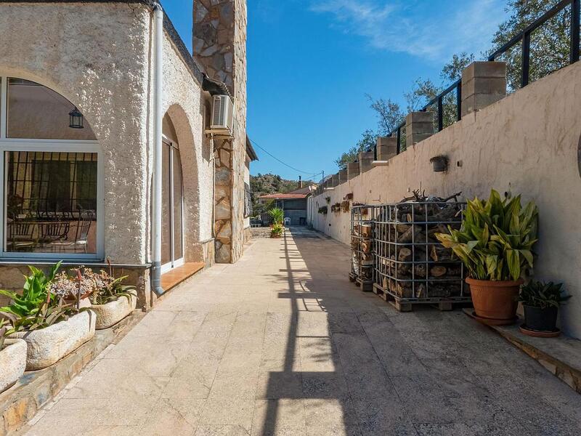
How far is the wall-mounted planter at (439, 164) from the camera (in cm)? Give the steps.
Opposite edges: (429, 161), (448, 161)
Physical span ≈ 31.2 cm
Apparent span = 448 − 429 = 19 px
Focal length ≈ 370 px
Depth = focal length × physical span / apparent span = 370 × 31.2 / 19 = 607.6 cm
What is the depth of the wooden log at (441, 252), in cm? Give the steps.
Opposite edges: (429, 256), (454, 256)
Physical span ≈ 31.2 cm
Apparent span = 454 − 429 = 25 px
Depth = focal length × physical span / apparent span = 370 × 31.2 / 25 = 461.8 cm
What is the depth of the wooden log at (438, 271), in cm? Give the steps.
Opposite edges: (430, 271), (447, 271)
Physical span ≈ 20.9 cm
Apparent span = 447 − 430 = 17 px
Depth = focal length × physical span / apparent span = 370 × 20.9 / 17 = 454.9 cm
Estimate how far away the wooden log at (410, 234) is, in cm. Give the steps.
Opposite edges: (397, 239), (424, 237)
Physical span ≈ 33.3 cm
Apparent span = √((424 − 397)² + (239 − 237)²) = 27 px
Depth = focal length × physical span / apparent span = 370 × 33.3 / 27 = 456.3 cm
